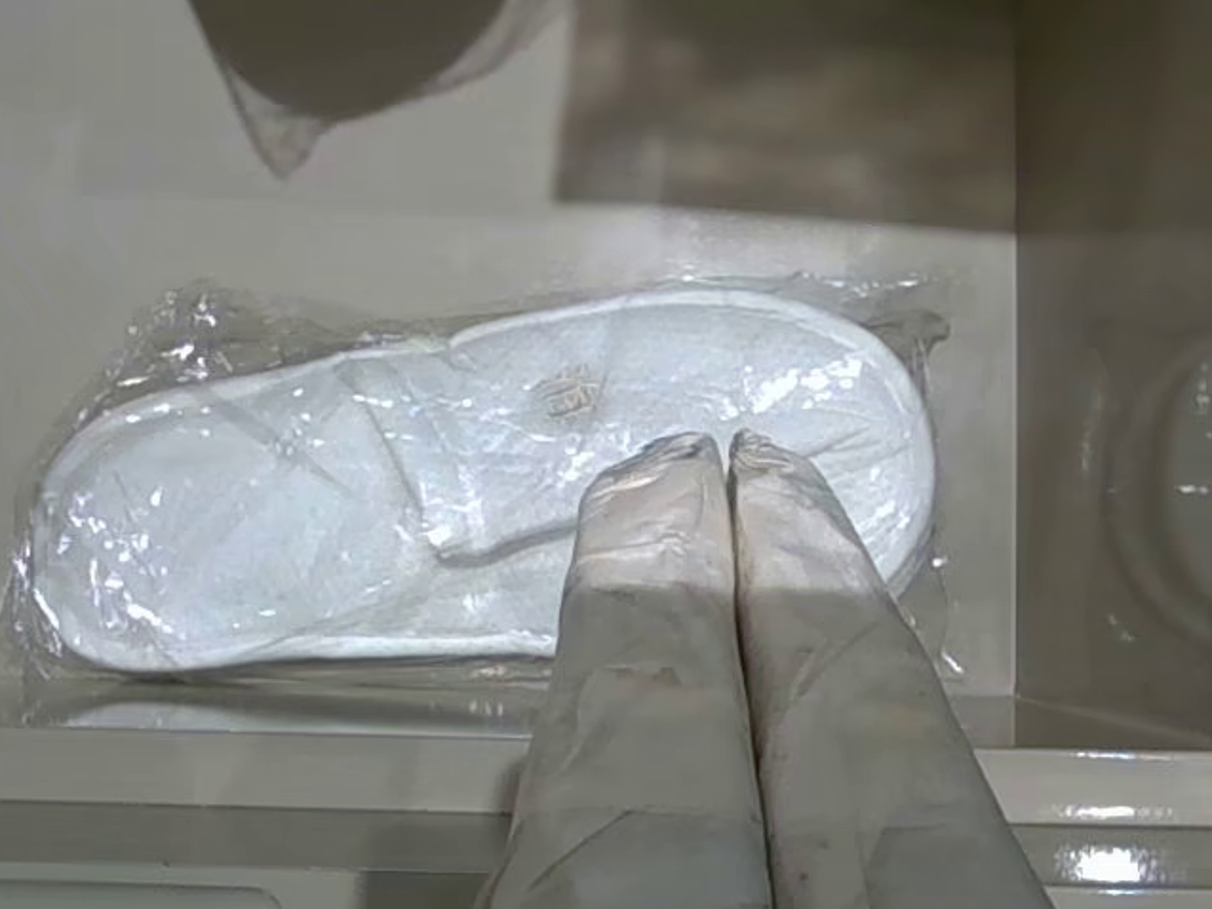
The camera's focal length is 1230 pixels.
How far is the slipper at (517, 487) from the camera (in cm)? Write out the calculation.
Real size ≈ 25.6 cm
Edges: (30, 587), (921, 405)
Apparent size = √((921 − 30)² + (587 − 405)²) = 909 px
Distance from the camera = focal length × real size / apparent size = 1230 × 25.6 / 909 = 34.6 cm
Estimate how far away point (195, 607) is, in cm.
33.8
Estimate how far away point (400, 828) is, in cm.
20.2
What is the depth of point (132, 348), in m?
0.38
